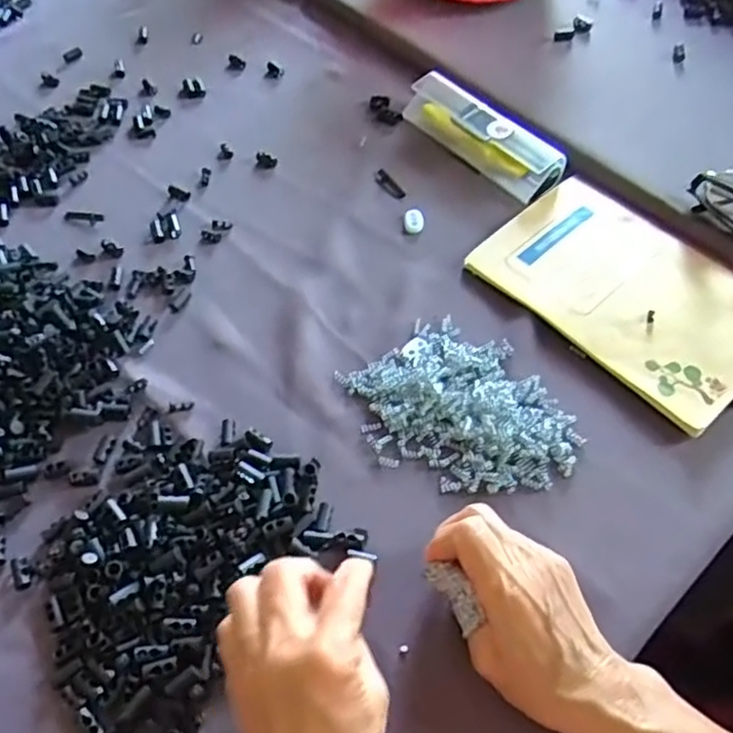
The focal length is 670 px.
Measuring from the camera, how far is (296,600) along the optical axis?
321mm

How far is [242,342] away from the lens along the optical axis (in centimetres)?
48.7

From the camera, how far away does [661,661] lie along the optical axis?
0.870m

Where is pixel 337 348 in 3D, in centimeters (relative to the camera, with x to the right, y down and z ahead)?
(-2.1, -1.3, 48.2)

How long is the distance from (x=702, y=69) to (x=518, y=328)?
376mm

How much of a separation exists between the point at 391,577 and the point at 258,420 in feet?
0.445

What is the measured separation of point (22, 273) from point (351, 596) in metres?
0.362

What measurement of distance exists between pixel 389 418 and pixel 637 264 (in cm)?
22.8

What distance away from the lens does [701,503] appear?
0.416 meters

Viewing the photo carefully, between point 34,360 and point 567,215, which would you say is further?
point 567,215

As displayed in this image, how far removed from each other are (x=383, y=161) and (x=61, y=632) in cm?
43.9

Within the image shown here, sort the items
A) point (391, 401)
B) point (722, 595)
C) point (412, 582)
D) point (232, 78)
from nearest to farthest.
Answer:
point (412, 582) → point (391, 401) → point (232, 78) → point (722, 595)

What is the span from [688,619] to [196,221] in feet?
2.555

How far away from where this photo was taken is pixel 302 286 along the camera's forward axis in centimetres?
51.5

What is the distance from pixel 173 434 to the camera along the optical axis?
1.449 ft

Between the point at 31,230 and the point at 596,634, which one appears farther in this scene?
the point at 31,230

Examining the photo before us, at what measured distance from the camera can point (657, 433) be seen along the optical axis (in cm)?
44.3

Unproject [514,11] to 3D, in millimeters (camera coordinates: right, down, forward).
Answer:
(155, -372, 702)

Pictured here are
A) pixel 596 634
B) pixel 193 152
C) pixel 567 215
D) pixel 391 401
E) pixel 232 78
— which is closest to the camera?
pixel 596 634

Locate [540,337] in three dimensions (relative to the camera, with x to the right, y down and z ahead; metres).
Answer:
(0.126, -0.021, 0.485)

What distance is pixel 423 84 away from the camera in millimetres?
609

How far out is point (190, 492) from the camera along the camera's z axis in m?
0.404

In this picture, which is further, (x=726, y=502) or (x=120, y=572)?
(x=726, y=502)
